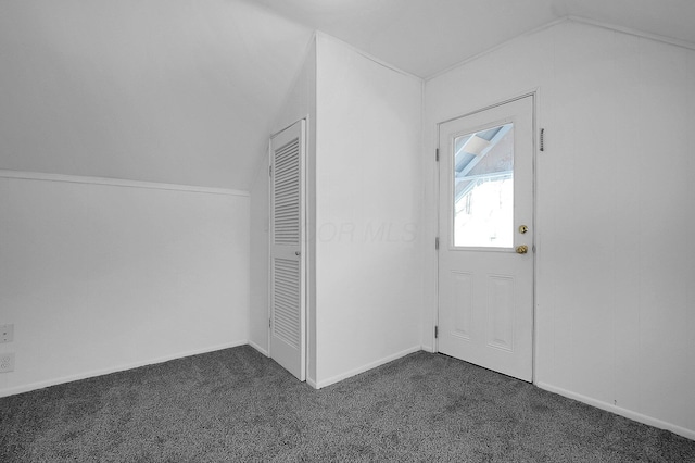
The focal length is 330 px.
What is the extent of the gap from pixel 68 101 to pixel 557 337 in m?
3.32

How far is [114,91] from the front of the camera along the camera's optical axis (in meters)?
2.02

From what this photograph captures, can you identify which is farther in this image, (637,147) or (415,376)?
(415,376)

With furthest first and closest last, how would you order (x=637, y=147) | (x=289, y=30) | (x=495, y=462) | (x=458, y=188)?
(x=458, y=188)
(x=289, y=30)
(x=637, y=147)
(x=495, y=462)

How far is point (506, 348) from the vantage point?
7.50 feet

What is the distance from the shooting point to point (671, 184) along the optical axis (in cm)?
166

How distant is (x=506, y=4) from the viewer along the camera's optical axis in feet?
6.24

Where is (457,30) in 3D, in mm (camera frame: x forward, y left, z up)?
(2156, -725, 1319)

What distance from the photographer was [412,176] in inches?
109

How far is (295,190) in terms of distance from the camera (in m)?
2.37

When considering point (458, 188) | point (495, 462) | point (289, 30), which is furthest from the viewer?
point (458, 188)

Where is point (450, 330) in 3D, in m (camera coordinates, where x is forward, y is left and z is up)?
(2.63, -0.83, -0.80)

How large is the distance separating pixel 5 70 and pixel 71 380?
1.92 metres

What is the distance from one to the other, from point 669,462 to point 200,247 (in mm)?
3101

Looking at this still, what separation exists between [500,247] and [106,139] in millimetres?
2810

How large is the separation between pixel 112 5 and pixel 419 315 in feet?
9.47

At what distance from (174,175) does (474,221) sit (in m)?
2.36

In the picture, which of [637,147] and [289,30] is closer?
[637,147]

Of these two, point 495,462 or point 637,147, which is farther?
point 637,147

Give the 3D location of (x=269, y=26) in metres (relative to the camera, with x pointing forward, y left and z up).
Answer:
(2.04, 0.48, 1.28)

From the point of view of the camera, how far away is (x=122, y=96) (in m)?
2.05

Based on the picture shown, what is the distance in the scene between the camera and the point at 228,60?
2145mm

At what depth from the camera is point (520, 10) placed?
1.96 m
